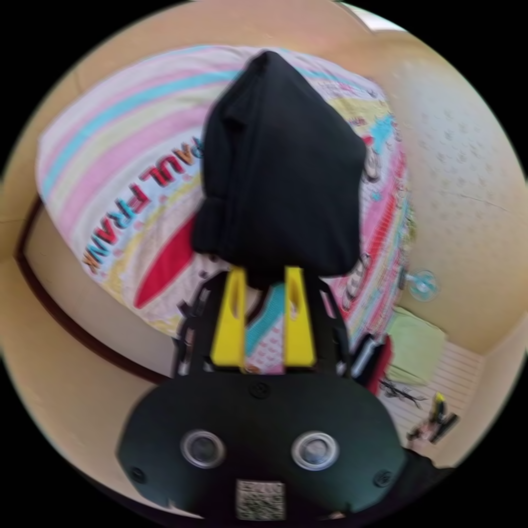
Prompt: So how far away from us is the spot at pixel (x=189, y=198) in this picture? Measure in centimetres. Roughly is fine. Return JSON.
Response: {"value_cm": 10}

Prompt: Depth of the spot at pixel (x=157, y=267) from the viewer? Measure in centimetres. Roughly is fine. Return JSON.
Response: {"value_cm": 10}

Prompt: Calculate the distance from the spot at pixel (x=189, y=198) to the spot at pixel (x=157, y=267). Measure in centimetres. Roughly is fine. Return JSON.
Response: {"value_cm": 6}

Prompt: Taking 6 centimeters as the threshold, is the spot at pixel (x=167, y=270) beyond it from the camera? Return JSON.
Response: {"value": true}

